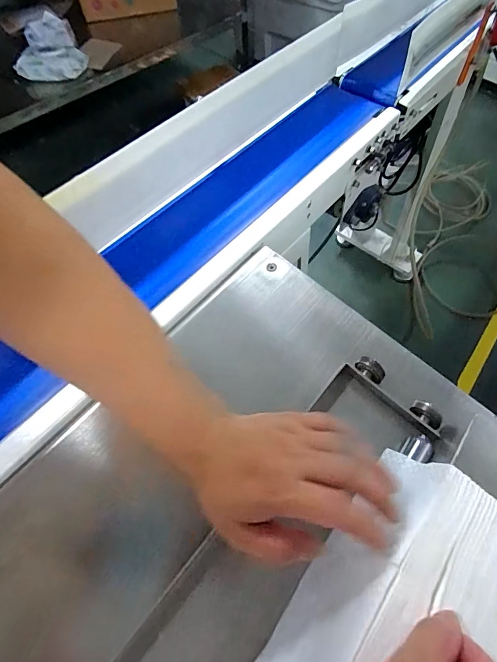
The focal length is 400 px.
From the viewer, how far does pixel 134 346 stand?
31.3cm

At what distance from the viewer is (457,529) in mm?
304

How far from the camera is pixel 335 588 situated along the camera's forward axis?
1.069 ft

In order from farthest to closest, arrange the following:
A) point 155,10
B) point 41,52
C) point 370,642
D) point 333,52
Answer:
point 155,10 > point 41,52 > point 333,52 > point 370,642

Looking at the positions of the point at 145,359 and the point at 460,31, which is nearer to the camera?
the point at 145,359

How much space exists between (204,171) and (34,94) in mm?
1123

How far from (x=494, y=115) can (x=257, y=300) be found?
79.57 inches

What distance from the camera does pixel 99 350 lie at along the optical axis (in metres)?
0.308

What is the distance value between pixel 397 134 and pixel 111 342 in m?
0.607

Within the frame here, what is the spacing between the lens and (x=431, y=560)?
29.6 centimetres

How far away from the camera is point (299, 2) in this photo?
1544 millimetres

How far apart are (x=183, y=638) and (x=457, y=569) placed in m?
0.211

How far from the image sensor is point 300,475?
0.987 ft

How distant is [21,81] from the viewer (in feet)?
4.211

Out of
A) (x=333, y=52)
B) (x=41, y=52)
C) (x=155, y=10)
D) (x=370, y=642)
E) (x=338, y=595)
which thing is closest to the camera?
(x=370, y=642)

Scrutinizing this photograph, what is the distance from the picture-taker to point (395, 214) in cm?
137.7

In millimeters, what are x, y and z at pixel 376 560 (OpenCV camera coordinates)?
(94, 160, 307)

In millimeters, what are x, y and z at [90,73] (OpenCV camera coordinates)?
(-503, -836, 1260)

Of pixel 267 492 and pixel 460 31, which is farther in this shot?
pixel 460 31

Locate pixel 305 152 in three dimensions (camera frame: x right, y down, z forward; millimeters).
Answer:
(88, -275, 581)

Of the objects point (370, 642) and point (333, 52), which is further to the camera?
point (333, 52)

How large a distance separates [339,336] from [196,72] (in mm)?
1556

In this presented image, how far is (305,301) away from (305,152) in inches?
10.48
